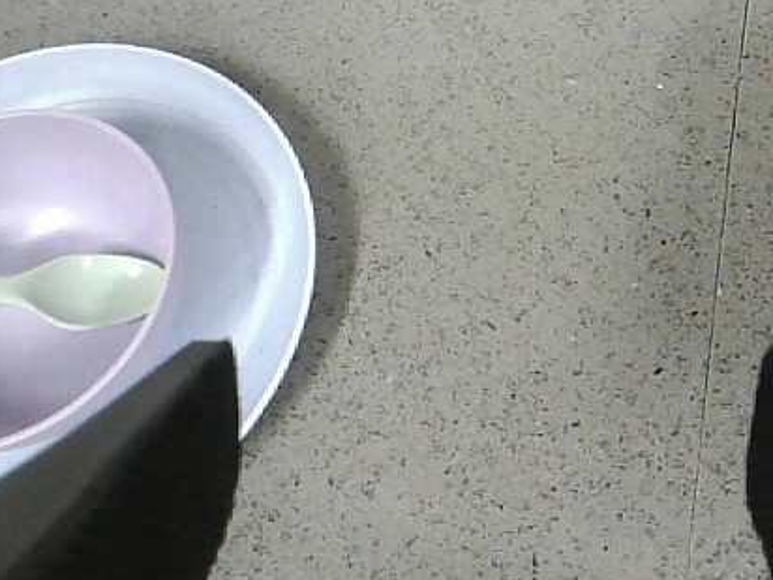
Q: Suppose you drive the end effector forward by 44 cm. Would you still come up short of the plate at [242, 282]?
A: no
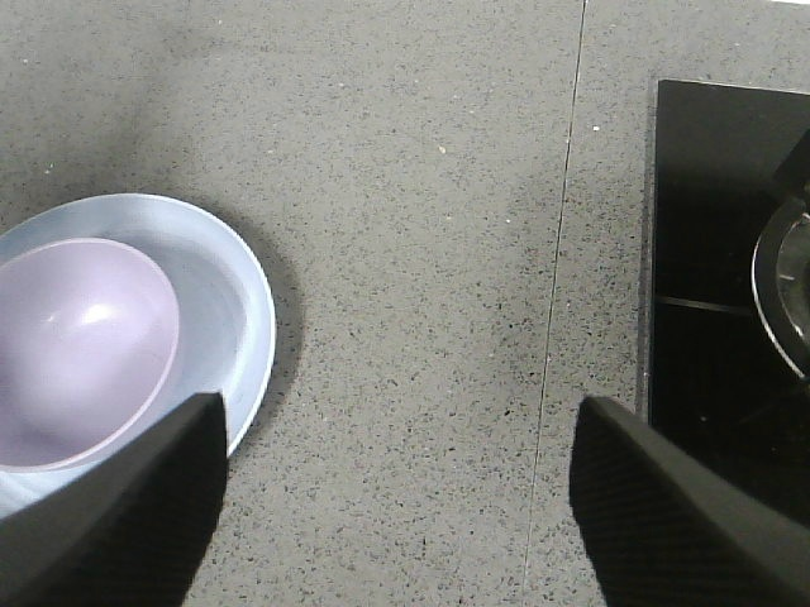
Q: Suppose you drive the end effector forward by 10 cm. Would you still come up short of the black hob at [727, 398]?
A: yes
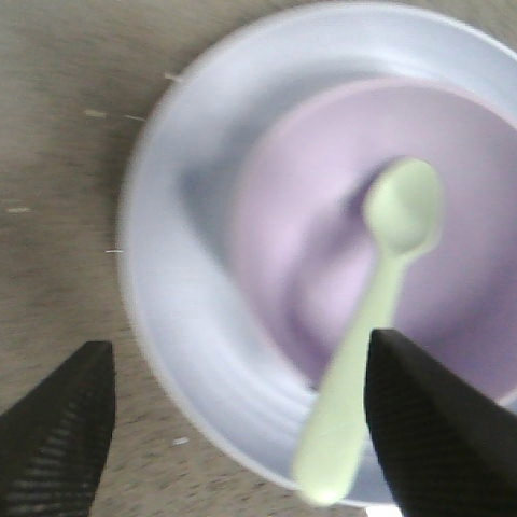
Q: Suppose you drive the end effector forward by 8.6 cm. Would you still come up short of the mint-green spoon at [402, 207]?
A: yes
